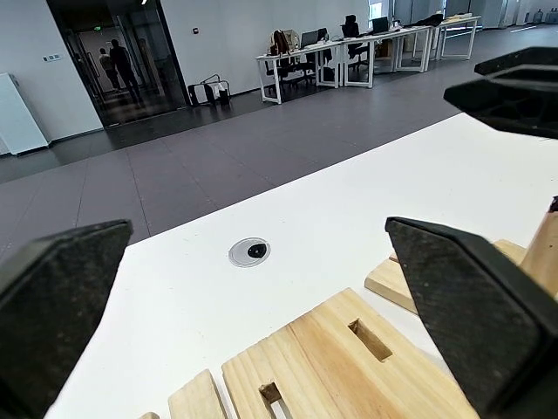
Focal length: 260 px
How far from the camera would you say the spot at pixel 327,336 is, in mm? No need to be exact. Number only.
231
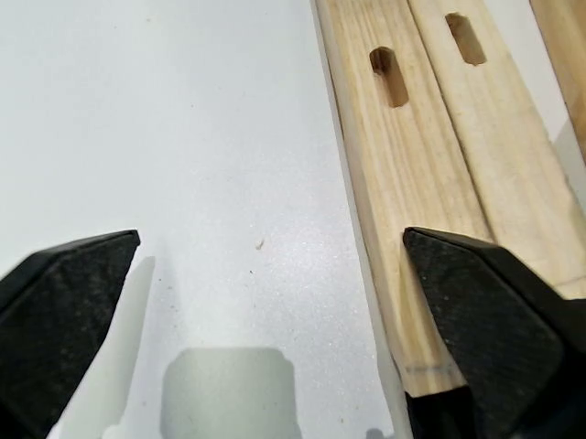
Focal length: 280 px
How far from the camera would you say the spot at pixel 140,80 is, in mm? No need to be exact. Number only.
149
